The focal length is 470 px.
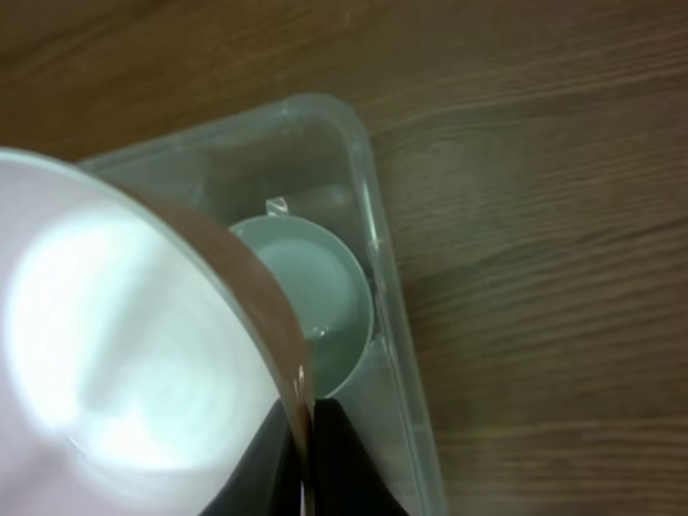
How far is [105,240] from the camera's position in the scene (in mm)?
126

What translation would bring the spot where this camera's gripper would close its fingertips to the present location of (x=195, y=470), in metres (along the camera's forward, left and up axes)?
(0.042, 0.036, -0.030)

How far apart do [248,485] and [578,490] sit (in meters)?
0.334

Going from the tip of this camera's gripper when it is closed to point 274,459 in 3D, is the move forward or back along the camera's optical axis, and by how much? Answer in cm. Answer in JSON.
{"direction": "back", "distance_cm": 2.7}

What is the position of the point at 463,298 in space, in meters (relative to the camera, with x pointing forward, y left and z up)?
(0.336, -0.083, -0.029)

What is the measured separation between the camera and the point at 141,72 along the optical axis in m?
0.378

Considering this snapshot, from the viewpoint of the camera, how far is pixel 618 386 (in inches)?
12.60

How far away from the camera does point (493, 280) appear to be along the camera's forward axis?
0.333m

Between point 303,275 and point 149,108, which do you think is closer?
point 303,275

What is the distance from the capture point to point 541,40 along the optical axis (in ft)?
1.090

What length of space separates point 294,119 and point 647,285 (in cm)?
25.4

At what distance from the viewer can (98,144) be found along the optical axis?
1.257 ft

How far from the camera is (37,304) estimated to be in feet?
0.425

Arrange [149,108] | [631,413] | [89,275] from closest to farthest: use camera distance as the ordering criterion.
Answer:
[89,275]
[631,413]
[149,108]

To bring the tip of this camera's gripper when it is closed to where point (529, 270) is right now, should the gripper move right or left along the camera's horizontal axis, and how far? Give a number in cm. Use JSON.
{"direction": "right", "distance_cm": 13.5}

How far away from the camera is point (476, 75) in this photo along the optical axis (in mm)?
338

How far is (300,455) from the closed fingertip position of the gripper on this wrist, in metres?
0.017

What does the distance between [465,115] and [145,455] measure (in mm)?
297

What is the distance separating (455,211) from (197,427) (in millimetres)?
250

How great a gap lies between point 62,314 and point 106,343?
16 mm

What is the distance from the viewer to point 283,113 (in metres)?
0.226

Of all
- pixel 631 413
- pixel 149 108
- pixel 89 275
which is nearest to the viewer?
pixel 89 275

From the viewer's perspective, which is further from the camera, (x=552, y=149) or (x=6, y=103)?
(x=6, y=103)

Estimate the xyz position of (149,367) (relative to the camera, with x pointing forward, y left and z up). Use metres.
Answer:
(0.137, 0.059, -0.034)

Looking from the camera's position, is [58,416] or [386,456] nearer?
[58,416]

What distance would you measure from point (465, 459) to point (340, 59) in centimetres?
30.5

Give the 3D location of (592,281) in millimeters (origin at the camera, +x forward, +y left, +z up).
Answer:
(324, -164, -16)
